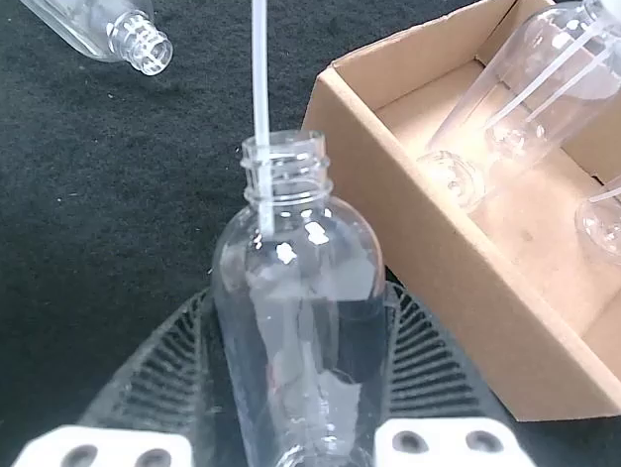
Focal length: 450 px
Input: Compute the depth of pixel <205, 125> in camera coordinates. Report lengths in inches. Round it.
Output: about 8 inches
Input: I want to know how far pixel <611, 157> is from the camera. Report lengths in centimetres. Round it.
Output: about 24 centimetres
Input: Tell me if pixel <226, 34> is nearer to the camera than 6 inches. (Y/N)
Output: N
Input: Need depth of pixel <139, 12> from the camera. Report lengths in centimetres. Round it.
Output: about 19 centimetres
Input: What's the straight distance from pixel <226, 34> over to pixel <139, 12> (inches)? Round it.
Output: about 2 inches
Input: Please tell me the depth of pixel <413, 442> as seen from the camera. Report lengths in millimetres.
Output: about 95 millimetres
